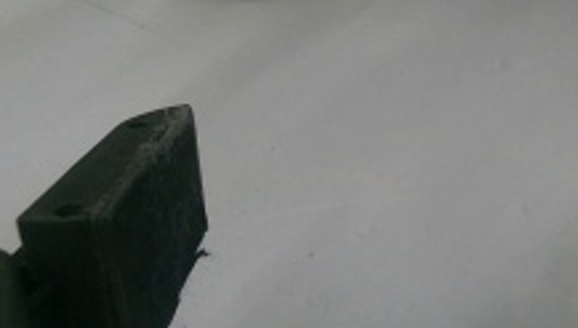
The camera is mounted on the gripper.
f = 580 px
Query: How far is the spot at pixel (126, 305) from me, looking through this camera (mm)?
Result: Close to 82 mm.
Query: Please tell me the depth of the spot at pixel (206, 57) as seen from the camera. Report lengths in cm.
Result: I'd say 25.4 cm.
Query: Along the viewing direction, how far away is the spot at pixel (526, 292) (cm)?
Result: The camera is 13.3 cm from the spot at pixel (526, 292).
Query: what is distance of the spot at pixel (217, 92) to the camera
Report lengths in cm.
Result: Approximately 23.4 cm.
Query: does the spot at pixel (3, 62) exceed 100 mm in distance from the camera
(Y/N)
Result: Y.
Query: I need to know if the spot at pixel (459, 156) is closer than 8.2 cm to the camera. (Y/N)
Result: N.
